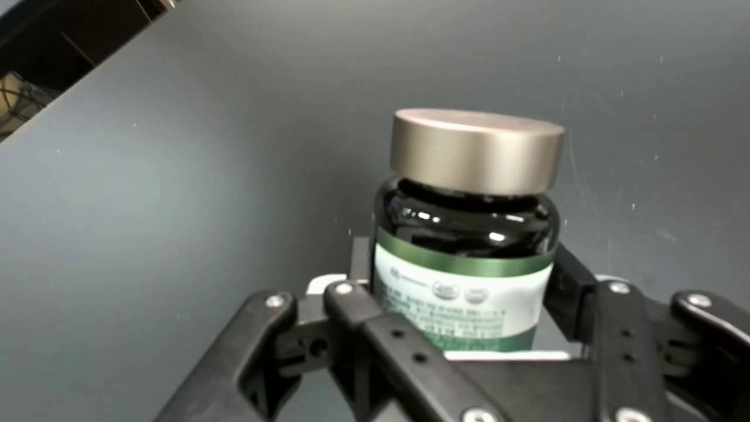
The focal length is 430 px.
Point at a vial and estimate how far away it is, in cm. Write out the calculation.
Location: (467, 218)
Endpoints: (375, 226), (558, 236)
Apparent span = √((558 − 375)² + (236 − 226)²) = 183 px
Real span ≈ 5.7 cm
Distance from the camera = focal length × real span / apparent span = 430 × 5.7 / 183 = 13.4 cm
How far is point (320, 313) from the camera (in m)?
0.12
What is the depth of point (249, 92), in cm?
31.6
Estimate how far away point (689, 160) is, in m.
0.34
